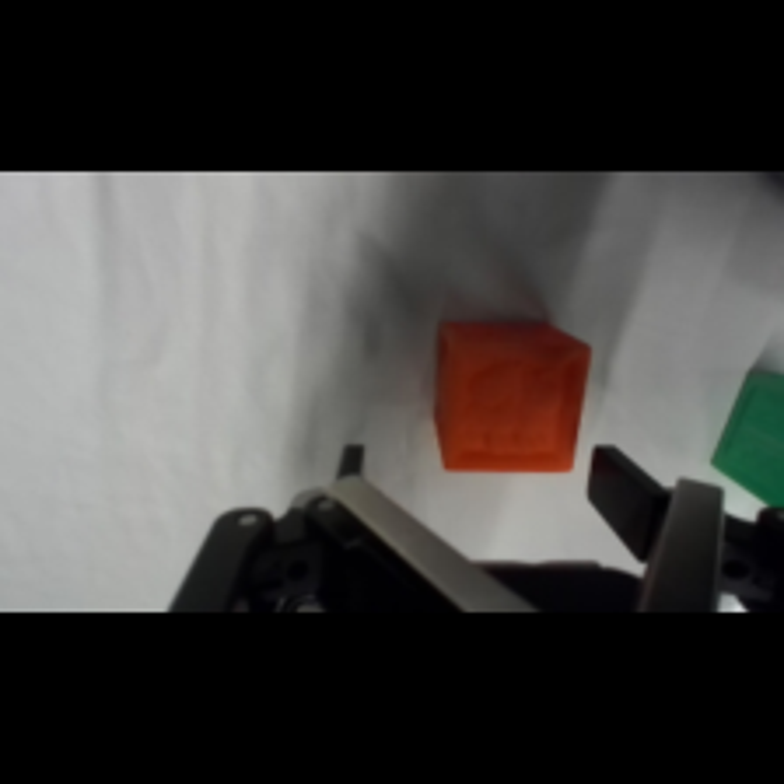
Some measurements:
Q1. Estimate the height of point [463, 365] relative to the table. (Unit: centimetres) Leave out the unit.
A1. 4.7

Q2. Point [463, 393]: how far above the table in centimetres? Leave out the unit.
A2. 4.8

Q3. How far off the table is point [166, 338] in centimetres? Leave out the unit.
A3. 0.0

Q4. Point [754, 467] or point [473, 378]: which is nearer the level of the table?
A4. point [754, 467]

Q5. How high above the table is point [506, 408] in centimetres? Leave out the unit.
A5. 4.8

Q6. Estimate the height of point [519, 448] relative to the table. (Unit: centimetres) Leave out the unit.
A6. 4.7

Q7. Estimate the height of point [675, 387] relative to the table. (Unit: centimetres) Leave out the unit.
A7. 0.0

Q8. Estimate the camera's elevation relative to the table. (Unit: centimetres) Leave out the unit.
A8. 21.2

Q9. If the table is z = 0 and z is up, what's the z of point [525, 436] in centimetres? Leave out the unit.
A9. 4.7

